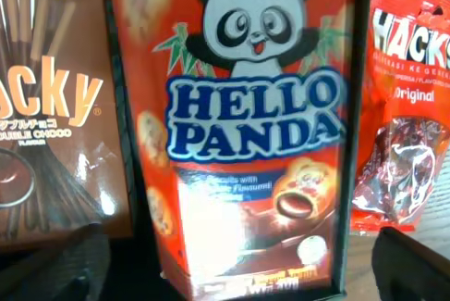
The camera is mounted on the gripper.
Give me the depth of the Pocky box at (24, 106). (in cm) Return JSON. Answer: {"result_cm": 13.2}
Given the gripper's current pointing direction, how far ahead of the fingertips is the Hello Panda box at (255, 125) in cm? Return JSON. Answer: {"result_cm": 1.6}
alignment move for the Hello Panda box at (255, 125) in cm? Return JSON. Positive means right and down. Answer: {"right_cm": 0.6, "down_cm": -3.3}
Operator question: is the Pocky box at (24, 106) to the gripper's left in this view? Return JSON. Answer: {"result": true}
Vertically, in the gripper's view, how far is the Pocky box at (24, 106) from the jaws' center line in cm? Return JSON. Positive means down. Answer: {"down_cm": -2.5}
